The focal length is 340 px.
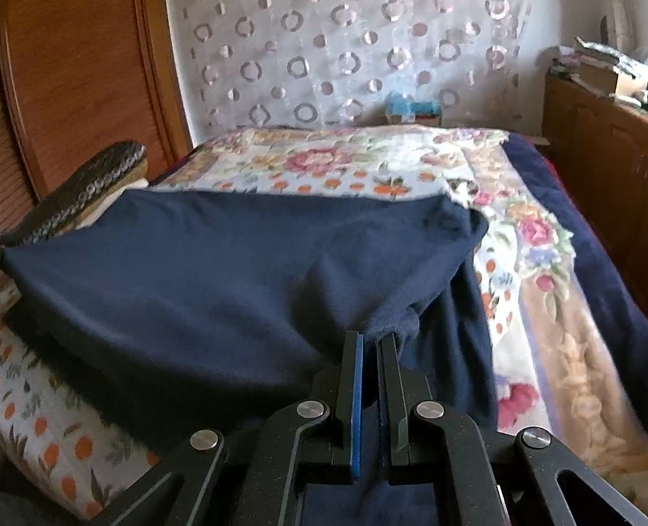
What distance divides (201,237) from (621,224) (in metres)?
1.452

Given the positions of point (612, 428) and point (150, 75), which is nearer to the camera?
point (612, 428)

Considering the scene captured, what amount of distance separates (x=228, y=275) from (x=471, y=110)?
2015 millimetres

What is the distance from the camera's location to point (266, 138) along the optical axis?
1.494m

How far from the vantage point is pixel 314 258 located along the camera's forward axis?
0.925 feet

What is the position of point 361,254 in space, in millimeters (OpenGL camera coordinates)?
(30, 7, -271)

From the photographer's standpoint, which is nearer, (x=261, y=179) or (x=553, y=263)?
(x=553, y=263)

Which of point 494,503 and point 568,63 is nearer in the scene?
point 494,503

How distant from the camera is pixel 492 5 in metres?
1.362

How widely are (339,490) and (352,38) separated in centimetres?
212.4

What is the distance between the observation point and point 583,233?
69.8cm

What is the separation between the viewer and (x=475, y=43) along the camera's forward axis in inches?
60.63

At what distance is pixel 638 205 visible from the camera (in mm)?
868

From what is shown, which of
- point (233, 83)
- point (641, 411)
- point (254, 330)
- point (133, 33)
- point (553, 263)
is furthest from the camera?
point (233, 83)

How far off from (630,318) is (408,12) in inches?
74.61

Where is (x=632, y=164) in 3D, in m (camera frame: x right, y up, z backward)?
(1.155, 0.378, -0.876)

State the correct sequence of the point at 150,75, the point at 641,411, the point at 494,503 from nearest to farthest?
the point at 494,503
the point at 641,411
the point at 150,75

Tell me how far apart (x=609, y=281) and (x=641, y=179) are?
2.365 feet

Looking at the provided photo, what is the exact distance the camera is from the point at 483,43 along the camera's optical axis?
4.999 ft

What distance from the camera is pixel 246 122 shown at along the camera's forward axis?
2.169 m

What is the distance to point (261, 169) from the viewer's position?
1.240 metres

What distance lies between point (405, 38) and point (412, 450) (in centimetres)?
212.7

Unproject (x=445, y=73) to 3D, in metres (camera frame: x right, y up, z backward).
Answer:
(0.681, 1.119, -1.718)
